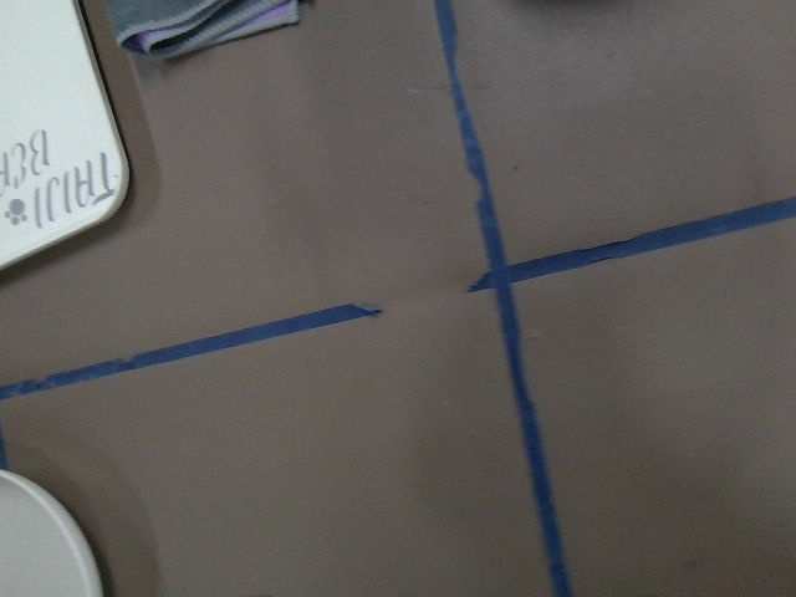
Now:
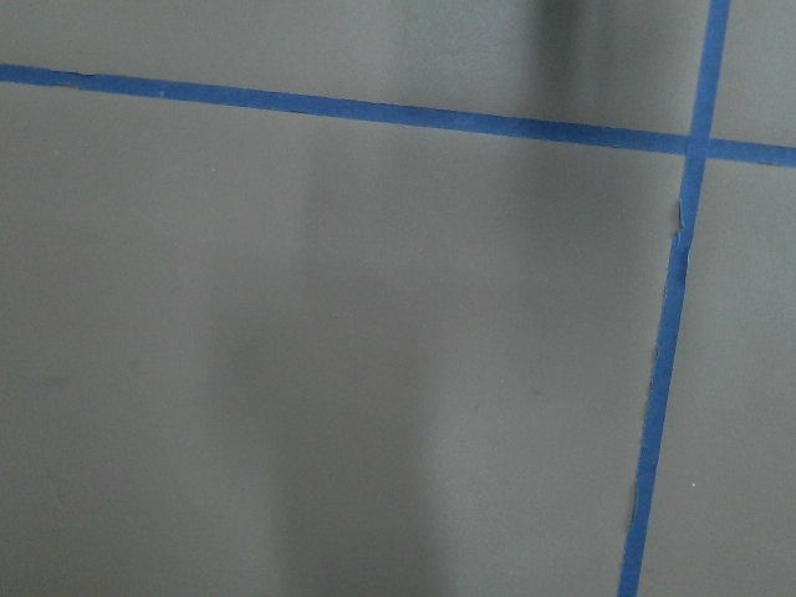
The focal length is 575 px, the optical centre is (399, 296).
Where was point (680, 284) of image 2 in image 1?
out of view
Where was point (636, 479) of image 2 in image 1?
out of view
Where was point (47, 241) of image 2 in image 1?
[651, 417]
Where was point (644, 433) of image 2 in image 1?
out of view
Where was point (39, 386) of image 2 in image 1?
[690, 571]
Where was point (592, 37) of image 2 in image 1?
out of view
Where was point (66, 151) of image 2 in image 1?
[641, 320]
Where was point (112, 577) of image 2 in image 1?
out of view
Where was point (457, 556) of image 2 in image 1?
out of view
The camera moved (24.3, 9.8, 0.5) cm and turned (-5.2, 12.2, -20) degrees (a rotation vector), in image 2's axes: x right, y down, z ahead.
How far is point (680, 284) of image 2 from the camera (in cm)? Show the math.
Same point in image 1: out of view, so can't triangulate
Estimated depth: about 30.1 cm
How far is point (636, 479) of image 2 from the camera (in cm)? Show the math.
Same point in image 1: out of view, so can't triangulate
Estimated depth: about 31.0 cm
